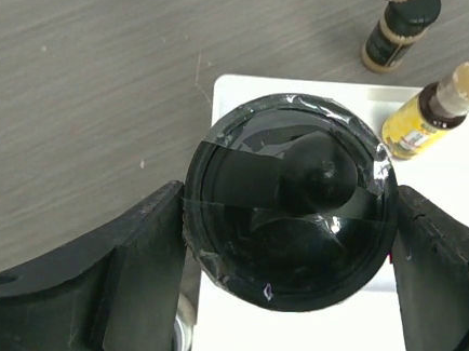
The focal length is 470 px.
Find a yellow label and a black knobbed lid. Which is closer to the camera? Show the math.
Yellow label: at (407, 134), depth ~ 37.3 cm
Black knobbed lid: at (290, 191), depth ~ 12.1 cm
Depths: 12.1 < 37.3
Answer: black knobbed lid
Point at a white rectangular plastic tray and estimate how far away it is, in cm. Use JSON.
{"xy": [331, 350], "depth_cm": 38.8}
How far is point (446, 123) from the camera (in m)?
0.334
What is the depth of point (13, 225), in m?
0.392
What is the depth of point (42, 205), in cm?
39.8
